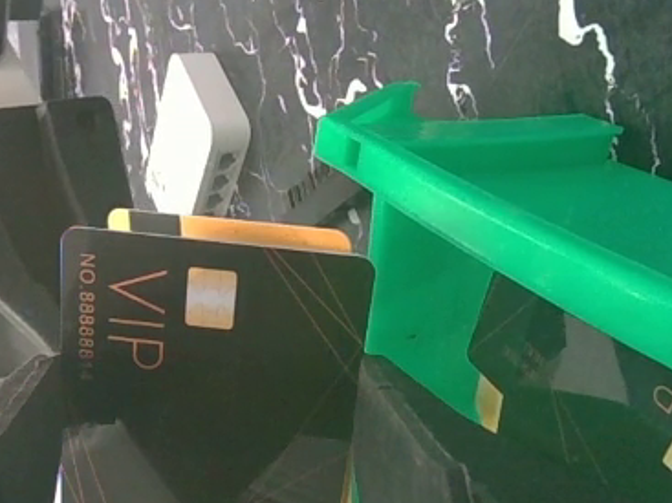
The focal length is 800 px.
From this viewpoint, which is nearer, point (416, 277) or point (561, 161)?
point (561, 161)

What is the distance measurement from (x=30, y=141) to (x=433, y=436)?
0.570ft

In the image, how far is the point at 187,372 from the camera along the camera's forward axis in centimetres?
13.8

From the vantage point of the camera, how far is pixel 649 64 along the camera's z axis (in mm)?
207

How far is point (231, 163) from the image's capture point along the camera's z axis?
415mm

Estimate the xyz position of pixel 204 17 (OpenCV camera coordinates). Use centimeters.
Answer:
(-7.5, -13.1, 44.2)

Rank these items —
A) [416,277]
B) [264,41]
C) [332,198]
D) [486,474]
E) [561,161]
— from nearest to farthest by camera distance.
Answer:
[486,474], [561,161], [416,277], [332,198], [264,41]

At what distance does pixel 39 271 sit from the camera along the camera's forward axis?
20.3 cm

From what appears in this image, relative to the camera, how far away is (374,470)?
0.124m

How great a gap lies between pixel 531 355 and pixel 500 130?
0.241 ft

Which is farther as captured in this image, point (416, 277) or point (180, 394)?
point (416, 277)

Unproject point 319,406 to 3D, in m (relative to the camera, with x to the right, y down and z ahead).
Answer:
(-0.003, 0.028, 0.141)

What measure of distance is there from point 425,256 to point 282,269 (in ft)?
0.389

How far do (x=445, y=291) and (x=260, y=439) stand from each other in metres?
0.121

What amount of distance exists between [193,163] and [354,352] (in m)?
0.300

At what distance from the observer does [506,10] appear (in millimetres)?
244

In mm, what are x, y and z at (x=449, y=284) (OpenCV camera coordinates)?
(34, 10, 252)

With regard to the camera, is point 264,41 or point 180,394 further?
point 264,41

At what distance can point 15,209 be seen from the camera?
213mm

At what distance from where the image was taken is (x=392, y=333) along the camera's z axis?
254 millimetres

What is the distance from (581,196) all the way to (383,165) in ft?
0.162

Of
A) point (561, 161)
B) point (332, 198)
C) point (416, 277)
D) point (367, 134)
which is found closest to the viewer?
point (367, 134)

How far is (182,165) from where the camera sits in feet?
1.425
